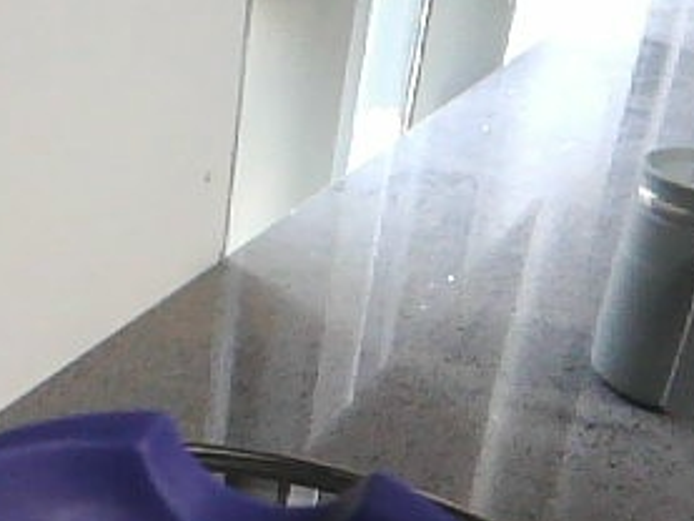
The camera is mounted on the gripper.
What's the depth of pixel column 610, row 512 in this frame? 22.9 inches
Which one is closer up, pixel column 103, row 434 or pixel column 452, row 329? Pixel column 103, row 434
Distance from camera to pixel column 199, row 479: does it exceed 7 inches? No
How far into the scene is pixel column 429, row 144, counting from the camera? 40.7 inches
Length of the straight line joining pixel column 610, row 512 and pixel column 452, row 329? 6.9 inches
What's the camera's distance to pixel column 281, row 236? 32.2 inches
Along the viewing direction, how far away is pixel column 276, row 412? 24.1 inches
